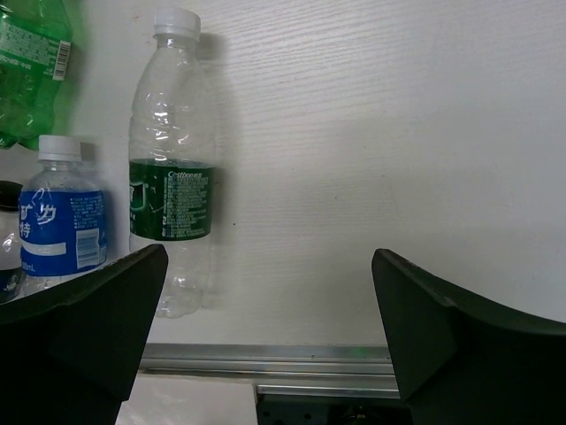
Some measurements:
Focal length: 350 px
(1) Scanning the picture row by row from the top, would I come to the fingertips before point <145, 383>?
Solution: yes
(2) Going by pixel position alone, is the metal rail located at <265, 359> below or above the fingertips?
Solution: below
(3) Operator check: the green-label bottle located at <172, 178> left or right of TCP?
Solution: left
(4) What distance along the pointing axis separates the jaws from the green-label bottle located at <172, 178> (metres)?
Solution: 0.093 meters
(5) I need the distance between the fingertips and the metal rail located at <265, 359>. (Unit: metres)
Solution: 0.219 meters
